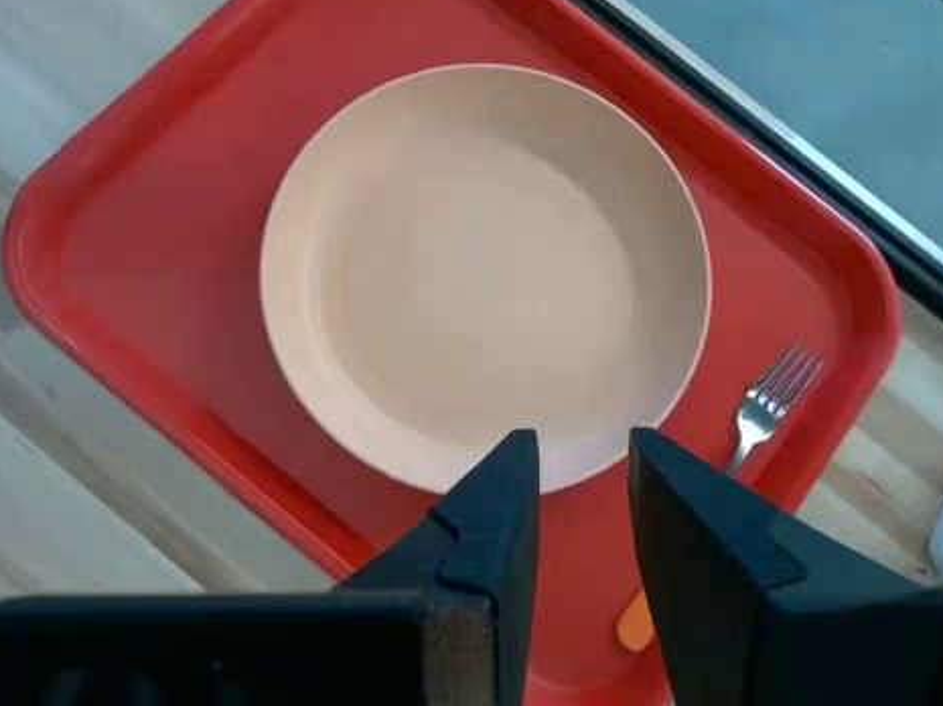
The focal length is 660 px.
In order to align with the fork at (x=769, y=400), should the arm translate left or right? right
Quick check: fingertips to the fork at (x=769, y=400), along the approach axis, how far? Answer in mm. 275 mm
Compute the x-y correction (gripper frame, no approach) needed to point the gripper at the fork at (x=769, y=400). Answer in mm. 140 mm to the right and 120 mm down
